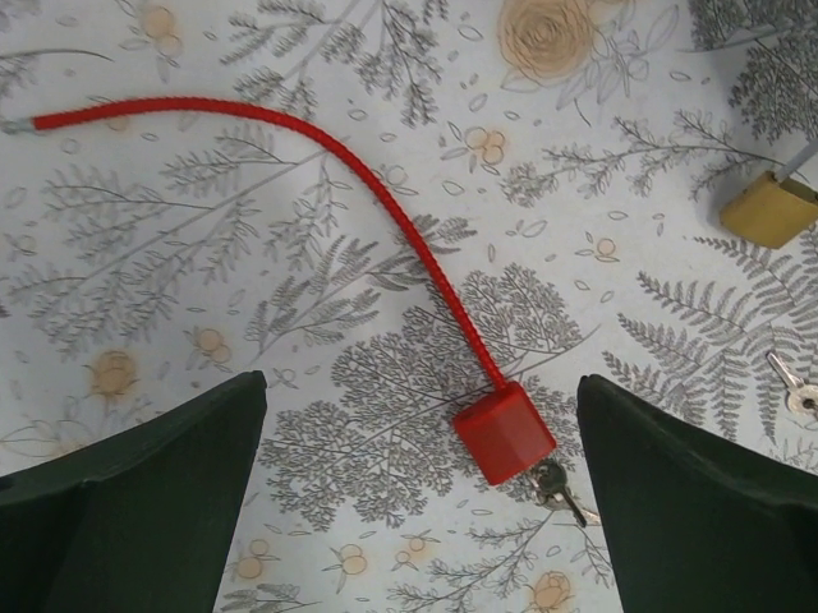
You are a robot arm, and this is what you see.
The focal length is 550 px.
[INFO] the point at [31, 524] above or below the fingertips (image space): below
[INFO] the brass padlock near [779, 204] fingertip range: 16.9 centimetres
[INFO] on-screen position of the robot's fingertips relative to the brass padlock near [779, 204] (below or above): below
